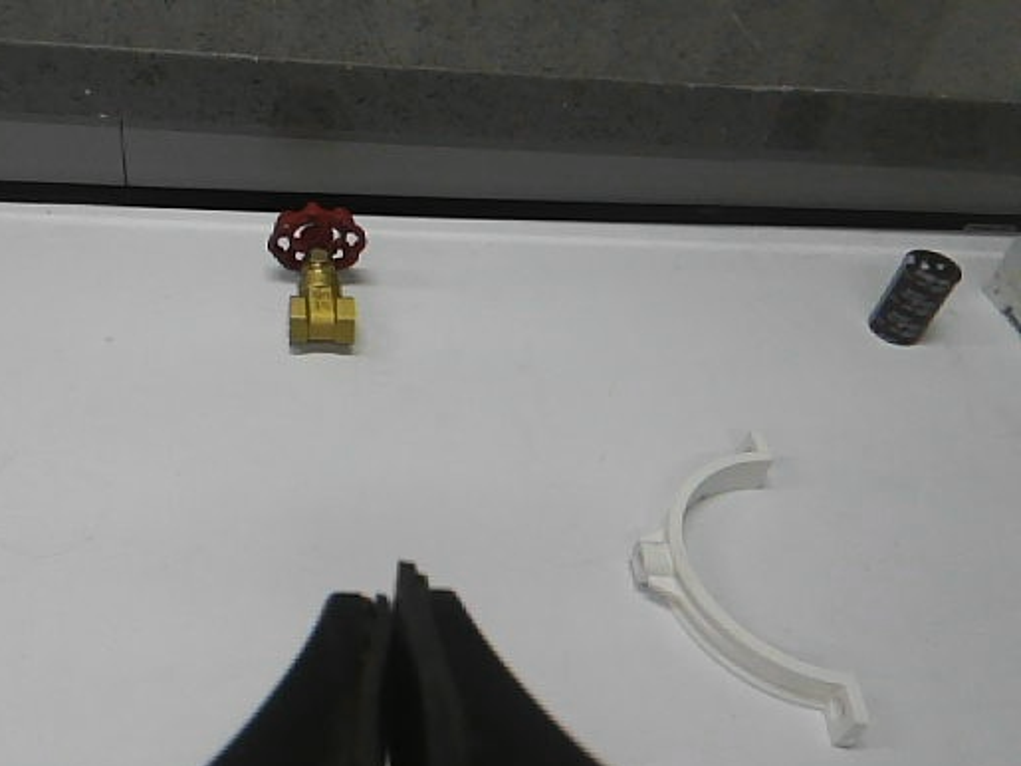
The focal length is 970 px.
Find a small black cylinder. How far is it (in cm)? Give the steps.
Location: (926, 276)
Edges: (890, 281), (936, 312)
Size in the image = sqrt((936 - 890)^2 + (312 - 281)^2) = 55 px
True size: about 2.9 cm
Depth = focal length * true size / size in the image = 970 * 2.9 / 55 = 51.1 cm
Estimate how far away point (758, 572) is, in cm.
42.8
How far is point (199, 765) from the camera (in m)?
0.344
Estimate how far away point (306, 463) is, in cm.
44.8
